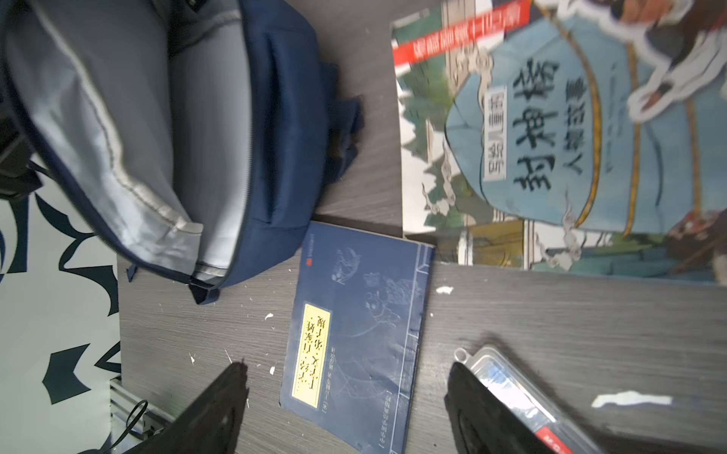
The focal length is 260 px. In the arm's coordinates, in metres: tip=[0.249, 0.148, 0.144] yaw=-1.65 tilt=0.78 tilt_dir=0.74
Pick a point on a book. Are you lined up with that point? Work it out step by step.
Book: at (362, 314)
Spot straight below the gripper: (442, 300)
Offset right in the picture ≈ -0.072 m
Offset up in the picture ≈ -0.021 m
Picture right, in the arm's axes = (cos(yaw), sin(yaw)) = (cos(-1.65), sin(-1.65)) = (-0.079, -0.997)
Picture up, in the arm's axes = (-sin(yaw), cos(yaw)) = (0.997, -0.079)
Move = offset right × picture right + offset up × picture up = -0.072 × (-0.079, -0.997) + (-0.021) × (0.997, -0.079) = (-0.015, 0.073) m
Goal = tip + move = (0.249, 0.148) + (-0.015, 0.073) = (0.234, 0.221) m
Distance to move = √((-0.015)² + 0.073²) = 0.075 m
Lined up (within 0.02 m)? 0.075 ≥ 0.02, so no
